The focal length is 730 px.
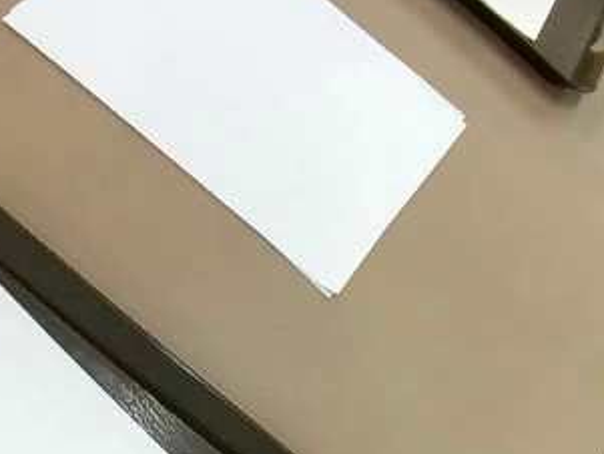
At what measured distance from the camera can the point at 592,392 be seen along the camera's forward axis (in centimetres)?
53.9

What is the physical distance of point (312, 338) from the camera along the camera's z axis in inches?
17.97

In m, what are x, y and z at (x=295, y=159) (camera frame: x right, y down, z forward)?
(-0.004, -0.047, 0.507)

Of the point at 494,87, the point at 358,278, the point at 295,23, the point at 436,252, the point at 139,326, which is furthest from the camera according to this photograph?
the point at 494,87

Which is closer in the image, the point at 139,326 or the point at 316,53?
the point at 139,326

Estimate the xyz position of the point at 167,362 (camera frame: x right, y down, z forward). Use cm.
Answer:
(-7.3, 7.4, 38.8)

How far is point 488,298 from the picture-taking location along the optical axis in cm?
52.9

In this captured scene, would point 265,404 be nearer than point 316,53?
Yes

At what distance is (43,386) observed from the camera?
14.66 inches

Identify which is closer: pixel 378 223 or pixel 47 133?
pixel 47 133

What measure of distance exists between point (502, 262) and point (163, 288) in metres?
0.27

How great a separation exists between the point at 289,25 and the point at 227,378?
28.6 centimetres

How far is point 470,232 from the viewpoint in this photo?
547mm

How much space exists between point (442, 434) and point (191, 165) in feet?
0.80

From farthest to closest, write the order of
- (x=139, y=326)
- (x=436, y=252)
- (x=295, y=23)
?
(x=295, y=23) → (x=436, y=252) → (x=139, y=326)

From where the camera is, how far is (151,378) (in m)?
0.39

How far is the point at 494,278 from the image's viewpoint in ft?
1.77

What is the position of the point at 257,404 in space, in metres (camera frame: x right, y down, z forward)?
(-0.026, 0.106, 0.424)

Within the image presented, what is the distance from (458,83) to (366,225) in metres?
0.18

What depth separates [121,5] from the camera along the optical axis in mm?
504

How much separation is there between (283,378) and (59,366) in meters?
0.14

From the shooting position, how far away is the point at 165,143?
47.0cm

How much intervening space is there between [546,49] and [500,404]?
1.201ft
